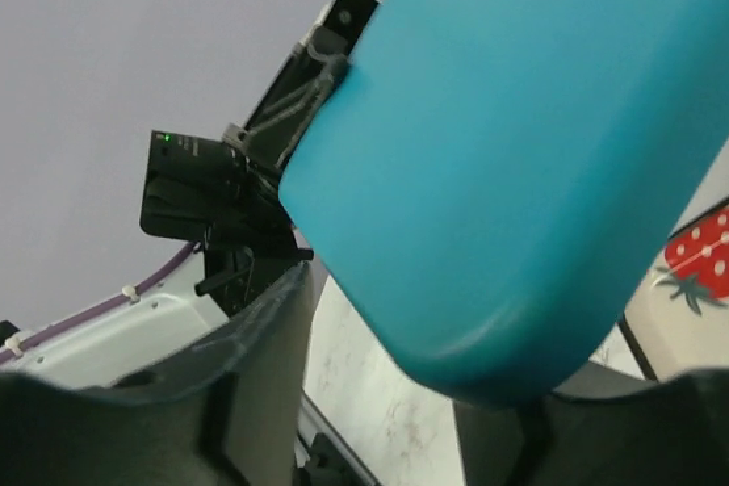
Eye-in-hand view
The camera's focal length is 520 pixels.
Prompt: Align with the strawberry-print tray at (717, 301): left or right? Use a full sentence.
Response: Relative to my fingers, the strawberry-print tray is on my right.

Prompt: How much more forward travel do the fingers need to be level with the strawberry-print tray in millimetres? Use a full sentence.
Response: Counting only the direction the gripper points, the strawberry-print tray is ahead of the jaw tips by 109 mm.

